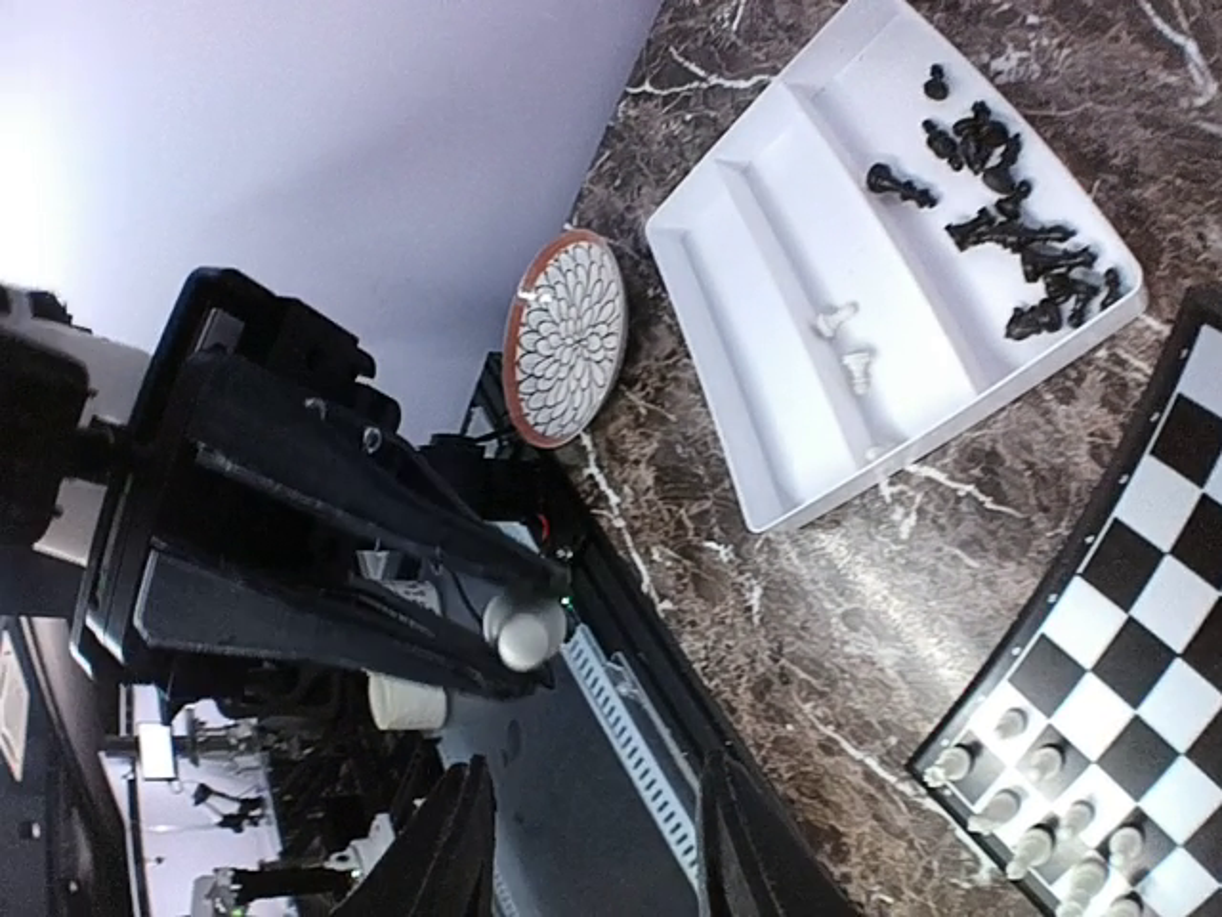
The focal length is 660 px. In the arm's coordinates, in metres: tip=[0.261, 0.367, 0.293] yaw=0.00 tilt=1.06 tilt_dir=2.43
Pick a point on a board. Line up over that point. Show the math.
Board: at (1110, 660)
Where the gripper would land: (1053, 622)
Error right in the image: about 0.029 m
Error up in the image: about -0.018 m
Image right, in the arm's axes = (cos(yaw), sin(yaw)) = (cos(0.00), sin(0.00)) = (1.000, 0.000)
Image up, in the arm's axes = (-sin(yaw), cos(yaw)) = (0.000, 1.000)
Move = error right * image right + error up * image up = 0.029 * (1.000, 0.000) + (-0.018) * (0.000, 1.000) = (0.029, -0.018) m
Target = tip + move = (0.261, 0.367) + (0.029, -0.018) = (0.290, 0.349) m
Length of the move = sqrt(0.029^2 + (-0.018)^2) = 0.034 m
Lined up before moving (within 0.02 m)? 0.034 >= 0.02, so no
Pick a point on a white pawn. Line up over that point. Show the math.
White pawn: at (1033, 851)
Where the gripper would land: (1053, 622)
Error right in the image: about 0.000 m
Error up in the image: about -0.113 m
Image right, in the arm's axes = (cos(yaw), sin(yaw)) = (cos(0.00), sin(0.00)) = (1.000, 0.000)
Image up, in the arm's axes = (-sin(yaw), cos(yaw)) = (0.000, 1.000)
Move = error right * image right + error up * image up = 0.000 * (1.000, 0.000) + (-0.113) * (0.000, 1.000) = (0.000, -0.113) m
Target = tip + move = (0.261, 0.367) + (0.000, -0.113) = (0.261, 0.254) m
Length of the move = sqrt(0.000^2 + (-0.113)^2) = 0.113 m
Lined up before moving (within 0.02 m)? 0.113 >= 0.02, so no
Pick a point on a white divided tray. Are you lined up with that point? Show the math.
White divided tray: at (774, 237)
Where the gripper would land: (1053, 622)
Error right in the image: about -0.165 m
Error up in the image: about 0.257 m
Image right, in the arm's axes = (cos(yaw), sin(yaw)) = (cos(0.00), sin(0.00)) = (1.000, 0.000)
Image up, in the arm's axes = (-sin(yaw), cos(yaw)) = (0.000, 1.000)
Move = error right * image right + error up * image up = -0.165 * (1.000, 0.000) + 0.257 * (0.000, 1.000) = (-0.165, 0.257) m
Target = tip + move = (0.261, 0.367) + (-0.165, 0.257) = (0.096, 0.624) m
Length of the move = sqrt((-0.165)^2 + 0.257^2) = 0.305 m
Lined up (within 0.02 m)? 0.305 >= 0.02, so no
